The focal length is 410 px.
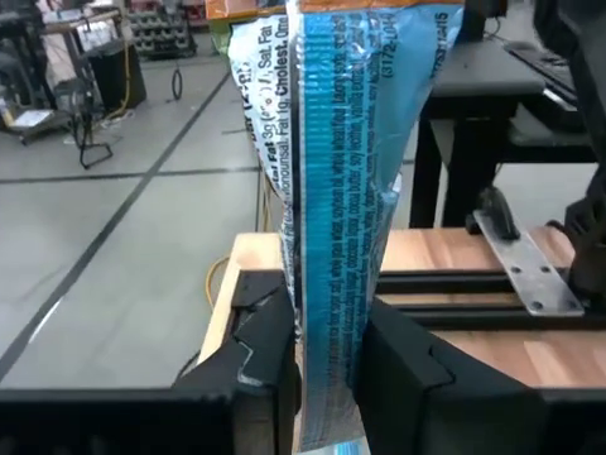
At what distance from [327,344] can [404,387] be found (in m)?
0.020

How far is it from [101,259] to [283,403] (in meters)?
2.152

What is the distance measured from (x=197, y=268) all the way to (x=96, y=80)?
2.561m

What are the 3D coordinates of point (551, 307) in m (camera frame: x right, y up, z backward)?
(0.241, -0.078, -0.405)

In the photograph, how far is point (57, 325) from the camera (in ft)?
5.311

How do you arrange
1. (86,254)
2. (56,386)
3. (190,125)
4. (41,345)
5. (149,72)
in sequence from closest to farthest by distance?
(56,386) → (41,345) → (86,254) → (190,125) → (149,72)

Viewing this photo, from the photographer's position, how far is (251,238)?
0.572 meters

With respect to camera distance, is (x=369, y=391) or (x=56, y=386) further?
(x=56, y=386)

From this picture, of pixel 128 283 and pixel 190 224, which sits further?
pixel 190 224

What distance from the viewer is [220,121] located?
3469 millimetres

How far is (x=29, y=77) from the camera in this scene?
3.487 meters

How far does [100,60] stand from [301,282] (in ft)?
13.389

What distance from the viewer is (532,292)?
1.389 feet

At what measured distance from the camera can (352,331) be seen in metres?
0.081

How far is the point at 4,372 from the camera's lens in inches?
56.78

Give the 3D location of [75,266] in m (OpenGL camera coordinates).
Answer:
(-1.119, -0.189, -1.947)

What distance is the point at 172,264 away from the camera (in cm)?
190.3
